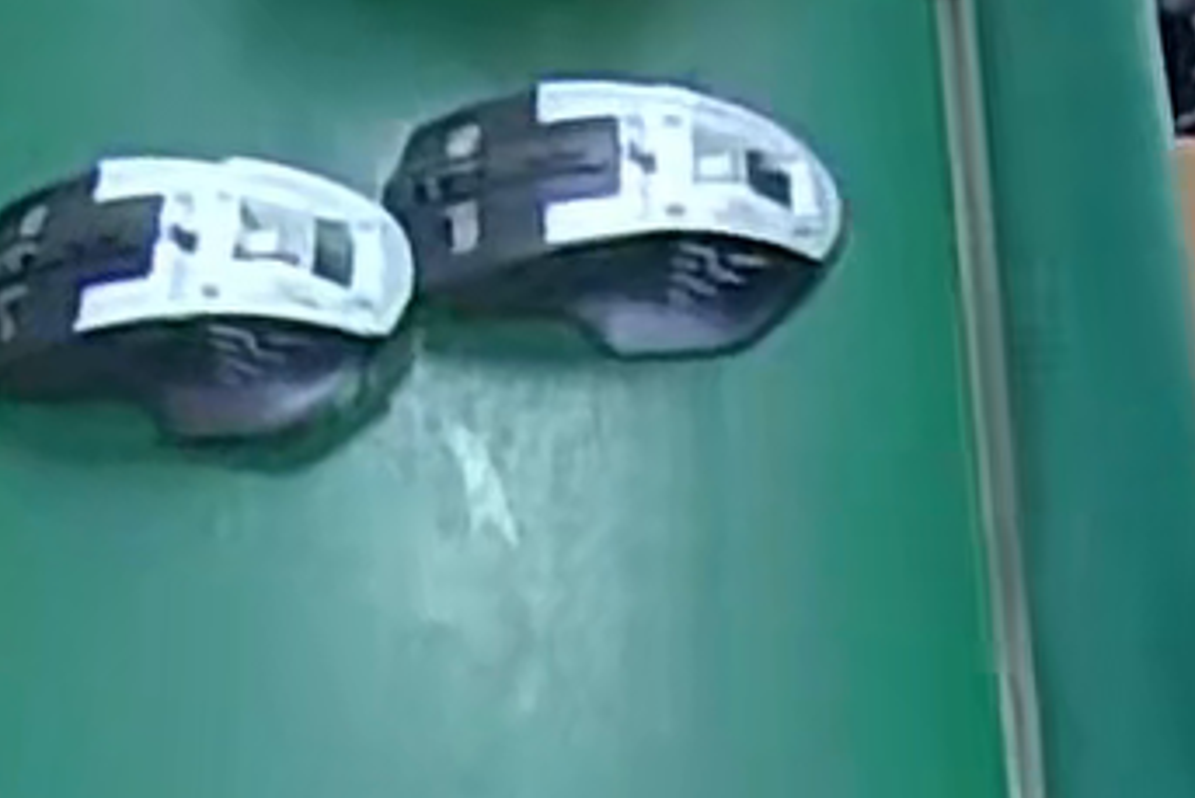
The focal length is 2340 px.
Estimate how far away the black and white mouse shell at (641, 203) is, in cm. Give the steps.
Edge pixels: (398, 157), (829, 267)
Actual span ≈ 11.7 cm
Span in the image = √((829 − 398)² + (267 − 157)²) = 445 px
Distance from the camera = focal length × actual span ÷ span in the image = 2340 × 11.7 ÷ 445 = 61.5 cm
